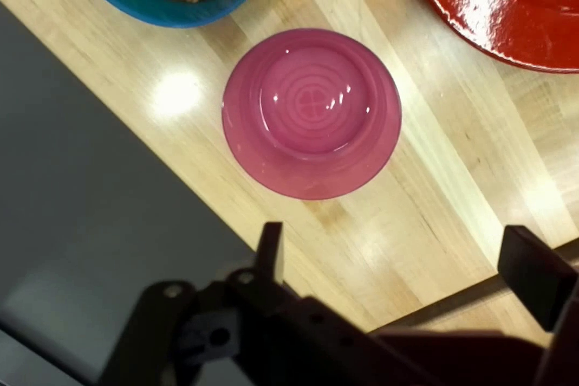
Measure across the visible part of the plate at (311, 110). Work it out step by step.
True span: about 12.6 cm
Edges: (311, 29), (311, 199)
Span in pixels = 199 - 29 = 170 px
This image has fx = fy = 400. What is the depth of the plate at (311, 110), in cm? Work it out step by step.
Distance = focal length * true span / span in pixels = 400 * 12.6 / 170 = 29.6 cm
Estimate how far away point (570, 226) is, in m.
0.350
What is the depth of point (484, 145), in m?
0.313
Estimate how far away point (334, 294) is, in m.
0.402
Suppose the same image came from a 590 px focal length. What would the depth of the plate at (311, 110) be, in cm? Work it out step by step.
Distance = focal length * true span / span in pixels = 590 * 12.6 / 170 = 43.7 cm
